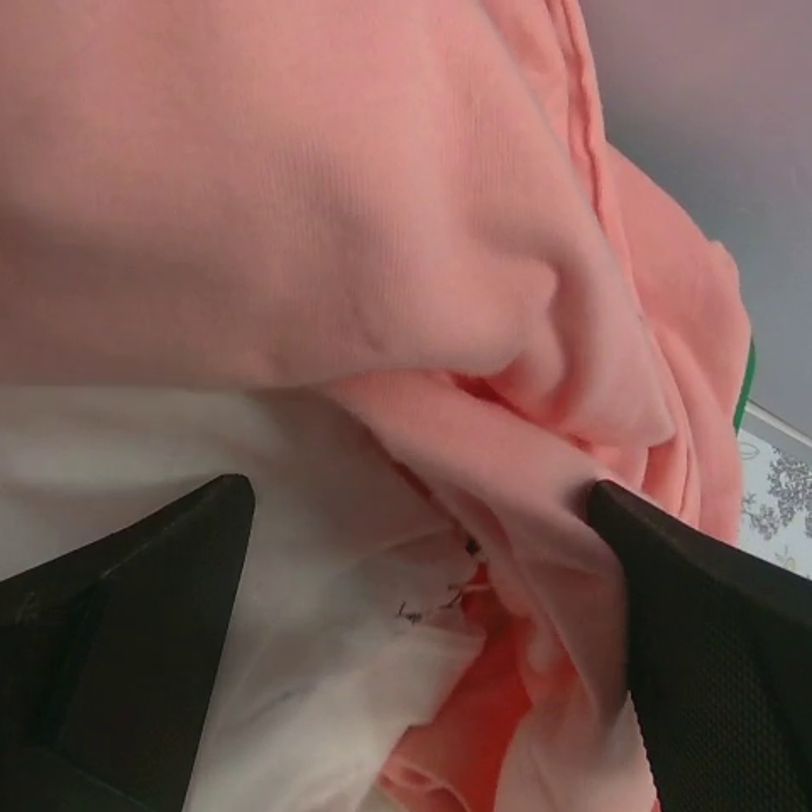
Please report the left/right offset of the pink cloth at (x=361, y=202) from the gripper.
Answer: Left by 0.6 centimeters
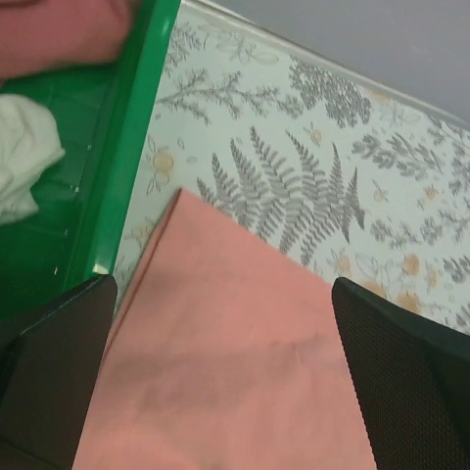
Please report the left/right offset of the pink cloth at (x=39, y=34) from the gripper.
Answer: Left by 9.0 centimeters
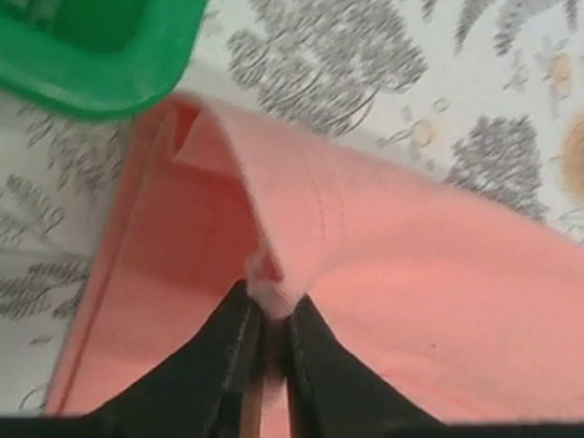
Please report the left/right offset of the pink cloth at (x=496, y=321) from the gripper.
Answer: Right by 8.5 centimeters
